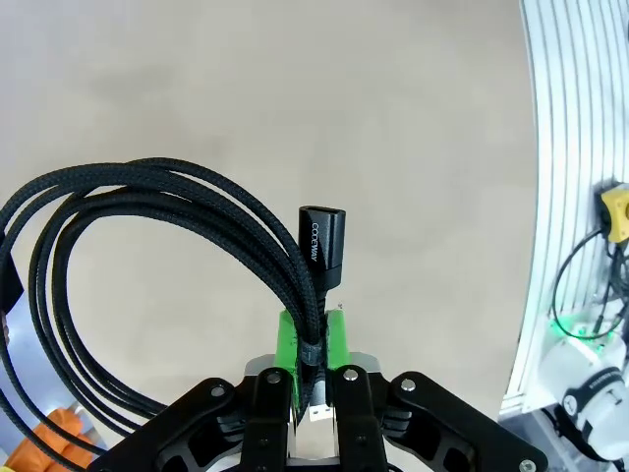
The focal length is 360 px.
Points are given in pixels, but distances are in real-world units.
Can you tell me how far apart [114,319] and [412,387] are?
363 mm

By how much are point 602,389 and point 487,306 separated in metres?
0.337

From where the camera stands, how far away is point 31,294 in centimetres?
12.3

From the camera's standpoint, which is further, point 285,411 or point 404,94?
point 404,94

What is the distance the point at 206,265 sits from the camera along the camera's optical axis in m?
0.332

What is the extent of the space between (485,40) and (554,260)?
1.318 ft

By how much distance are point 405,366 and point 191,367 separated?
0.797 ft

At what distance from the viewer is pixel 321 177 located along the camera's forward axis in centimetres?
30.5

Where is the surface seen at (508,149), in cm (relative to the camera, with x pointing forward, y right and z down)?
(29.5, 18.6, -8.8)

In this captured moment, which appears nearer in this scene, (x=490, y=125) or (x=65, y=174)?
(x=65, y=174)

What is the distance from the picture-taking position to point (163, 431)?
0.265ft

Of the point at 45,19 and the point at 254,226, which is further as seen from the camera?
the point at 45,19

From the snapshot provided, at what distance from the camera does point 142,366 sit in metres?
0.377

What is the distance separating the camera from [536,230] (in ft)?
1.586

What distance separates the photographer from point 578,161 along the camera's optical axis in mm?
441

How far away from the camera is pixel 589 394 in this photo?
0.421 meters

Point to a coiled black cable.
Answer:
(148, 256)

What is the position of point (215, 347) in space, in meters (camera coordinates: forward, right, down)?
(0.365, -0.105, 0.113)
